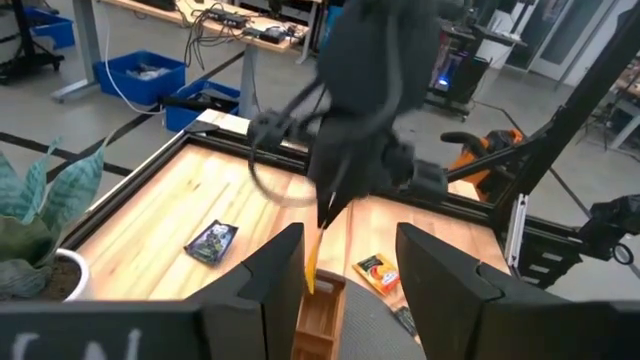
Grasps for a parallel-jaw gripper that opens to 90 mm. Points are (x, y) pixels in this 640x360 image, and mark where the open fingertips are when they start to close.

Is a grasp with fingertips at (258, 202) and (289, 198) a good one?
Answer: Yes

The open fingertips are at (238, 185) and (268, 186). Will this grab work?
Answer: Yes

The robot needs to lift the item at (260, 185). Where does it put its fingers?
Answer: [[260, 209], [291, 196]]

